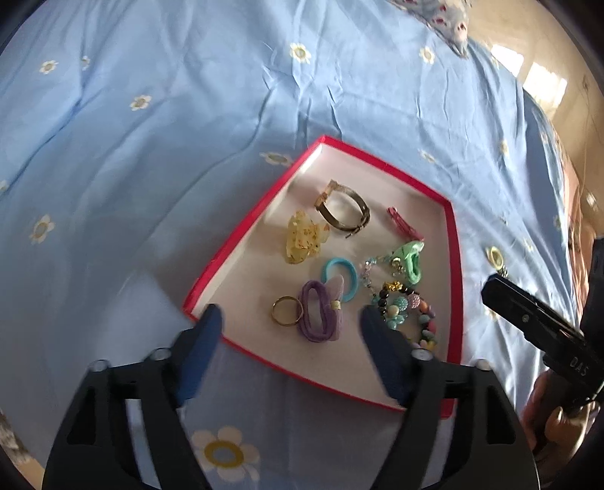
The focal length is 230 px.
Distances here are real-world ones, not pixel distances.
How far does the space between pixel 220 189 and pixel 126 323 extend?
0.486 ft

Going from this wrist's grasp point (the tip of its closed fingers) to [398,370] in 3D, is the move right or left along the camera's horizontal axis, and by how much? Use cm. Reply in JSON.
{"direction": "right", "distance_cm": 3.9}

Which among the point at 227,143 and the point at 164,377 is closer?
the point at 164,377

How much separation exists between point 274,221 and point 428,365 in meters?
0.178

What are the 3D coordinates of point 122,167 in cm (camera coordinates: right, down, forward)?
(-22.2, -10.6, 23.3)

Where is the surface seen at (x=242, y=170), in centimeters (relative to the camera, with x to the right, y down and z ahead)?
(-5.3, -8.5, 24.2)

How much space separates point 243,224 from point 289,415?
14.2 centimetres

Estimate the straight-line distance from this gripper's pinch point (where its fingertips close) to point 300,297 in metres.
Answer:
0.043

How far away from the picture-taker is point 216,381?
12.9cm

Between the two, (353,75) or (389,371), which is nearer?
(389,371)

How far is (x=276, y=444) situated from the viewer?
11.0 centimetres

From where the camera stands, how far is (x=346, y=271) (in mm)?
200

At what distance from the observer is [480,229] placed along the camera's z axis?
28.5 centimetres

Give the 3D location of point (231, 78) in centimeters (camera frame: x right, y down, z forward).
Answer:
(-11.2, -31.8, 34.0)

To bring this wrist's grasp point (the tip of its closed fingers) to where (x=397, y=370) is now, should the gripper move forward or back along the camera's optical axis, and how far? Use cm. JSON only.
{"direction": "back", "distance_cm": 6.1}

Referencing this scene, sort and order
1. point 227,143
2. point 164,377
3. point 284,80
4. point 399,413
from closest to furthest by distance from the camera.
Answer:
1. point 164,377
2. point 399,413
3. point 227,143
4. point 284,80

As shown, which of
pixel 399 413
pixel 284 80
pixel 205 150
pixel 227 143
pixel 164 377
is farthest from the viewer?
pixel 284 80

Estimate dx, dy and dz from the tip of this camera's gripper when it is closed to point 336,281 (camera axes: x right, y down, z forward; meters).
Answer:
(0.034, -0.009, 0.041)

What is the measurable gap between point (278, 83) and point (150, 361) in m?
0.458

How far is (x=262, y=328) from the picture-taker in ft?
0.513

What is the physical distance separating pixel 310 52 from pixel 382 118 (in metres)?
0.200

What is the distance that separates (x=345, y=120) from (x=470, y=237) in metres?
0.299

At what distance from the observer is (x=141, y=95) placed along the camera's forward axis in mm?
323

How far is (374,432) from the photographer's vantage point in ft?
0.397

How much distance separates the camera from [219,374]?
0.132 m

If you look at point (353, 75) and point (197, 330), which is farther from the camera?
point (353, 75)

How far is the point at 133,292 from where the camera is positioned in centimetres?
14.0
